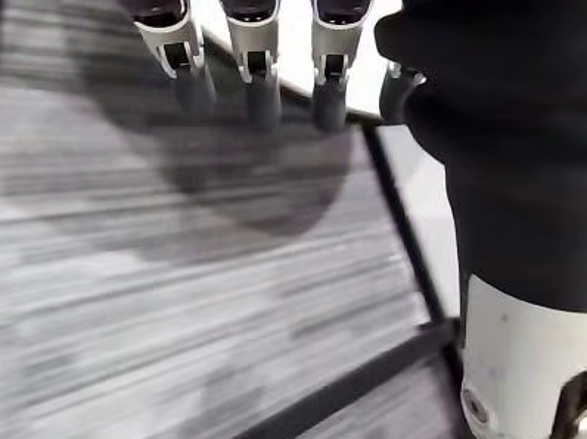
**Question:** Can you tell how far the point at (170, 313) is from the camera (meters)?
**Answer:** 0.670 meters

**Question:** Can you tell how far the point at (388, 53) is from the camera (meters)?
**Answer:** 0.071 meters

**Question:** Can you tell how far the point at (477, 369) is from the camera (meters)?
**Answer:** 0.091 meters

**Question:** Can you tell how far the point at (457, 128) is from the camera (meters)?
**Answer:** 0.066 meters

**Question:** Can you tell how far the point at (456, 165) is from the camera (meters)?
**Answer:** 0.069 meters

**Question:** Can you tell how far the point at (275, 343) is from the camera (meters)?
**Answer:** 0.764 meters

